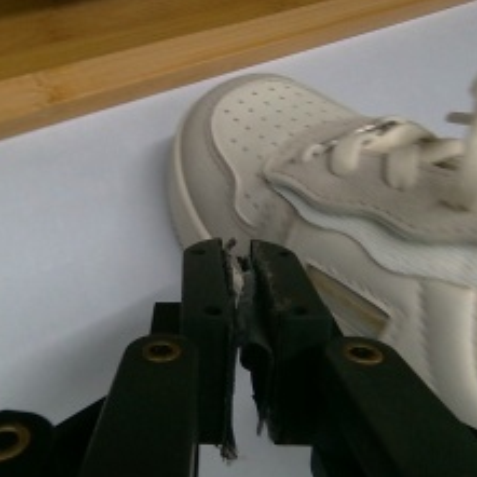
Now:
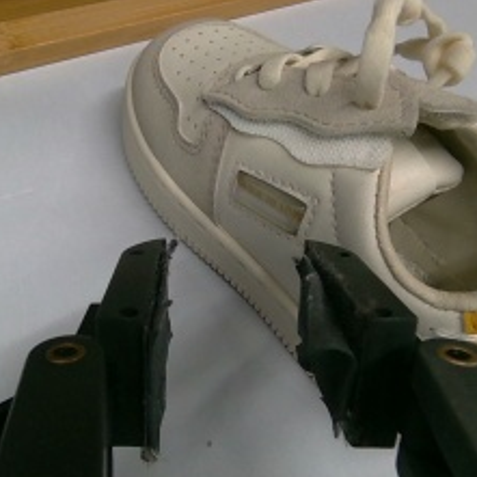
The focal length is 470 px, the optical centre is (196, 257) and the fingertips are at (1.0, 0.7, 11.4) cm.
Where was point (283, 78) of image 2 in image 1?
[359, 165]
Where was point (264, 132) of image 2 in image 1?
[338, 226]
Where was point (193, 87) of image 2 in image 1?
[251, 160]
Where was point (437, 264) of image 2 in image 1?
out of view
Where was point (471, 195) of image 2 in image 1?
out of view
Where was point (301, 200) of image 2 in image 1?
[382, 309]
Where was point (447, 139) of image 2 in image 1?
out of view
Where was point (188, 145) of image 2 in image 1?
[247, 226]
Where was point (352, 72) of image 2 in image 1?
[437, 159]
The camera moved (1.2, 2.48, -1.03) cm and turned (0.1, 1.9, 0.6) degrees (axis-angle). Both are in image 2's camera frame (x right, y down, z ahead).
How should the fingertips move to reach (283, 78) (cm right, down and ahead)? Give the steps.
Same point in image 1: (359, 165)
Lens distortion: small
With the camera's turn undone = (359, 165) rotated by (-0.1, -1.9, -0.6) degrees = (341, 165)
Shift in y = 165 − 78 = 87 px
Pixels from centre = 165 − 257 = -92 px
Depth = (focal length × move down − pixels from centre × move ahead) ÷ shift = (470 × 2.48 − (-92) × (-1.03)) ÷ 87 = (1165.6 − 94.76) ÷ 87 = 1070.84 ÷ 87 = 12.3 cm
Right of the camera = (x − centre x) × depth ÷ focal length = (283 − 196) × 12.3 ÷ 470 = 2.3 cm
Down from the camera = (y − centre y) × depth ÷ focal length = (78 − 257) × 12.3 ÷ 470 = -4.7 cm
Offset = (right, down, depth) − fingertips = (2.3, -4.7, 12.3) − (1.0, 0.7, 11.4) = (1.3, -5.4, 0.9) cm
Between the fingers? no
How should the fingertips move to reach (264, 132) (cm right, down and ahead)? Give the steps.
Same point in image 1: (338, 226)
Lens distortion: small
With the camera's turn undone = (338, 226) rotated by (-0.1, -1.9, -0.6) degrees = (321, 226)
Shift in y = 226 − 132 = 94 px
Pixels from centre = 226 − 257 = -31 px
Depth = (focal length × move down − pixels from centre × move ahead) ÷ shift = (470 × 2.48 − (-31) × (-1.03)) ÷ 94 = (1165.6 − 31.93) ÷ 94 = 1133.67 ÷ 94 = 12.1 cm
Right of the camera = (x − centre x) × depth ÷ focal length = (264 − 196) × 12.1 ÷ 470 = 1.8 cm
Down from the camera = (y − centre y) × depth ÷ focal length = (132 − 257) × 12.1 ÷ 470 = -3.2 cm
Offset = (right, down, depth) − fingertips = (1.8, -3.2, 12.1) − (1.0, 0.7, 11.4) = (0.8, -3.9, 0.7) cm
Between the fingers? no
